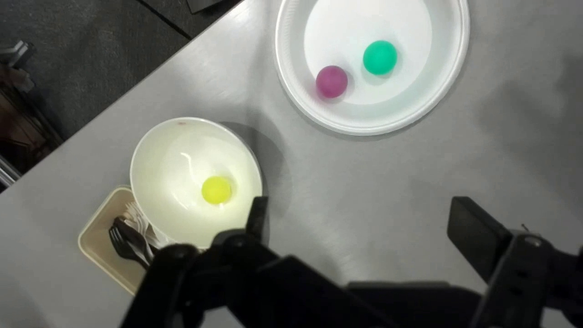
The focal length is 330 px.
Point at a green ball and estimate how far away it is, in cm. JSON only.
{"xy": [380, 58], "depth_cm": 38.9}
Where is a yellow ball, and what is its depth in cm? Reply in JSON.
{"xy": [216, 191], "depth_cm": 46.4}
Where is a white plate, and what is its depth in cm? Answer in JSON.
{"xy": [364, 125], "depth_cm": 43.0}
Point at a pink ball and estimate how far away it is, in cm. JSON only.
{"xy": [332, 82], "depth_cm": 40.7}
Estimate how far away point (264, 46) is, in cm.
43.9
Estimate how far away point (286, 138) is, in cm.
46.9
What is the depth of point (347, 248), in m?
0.500
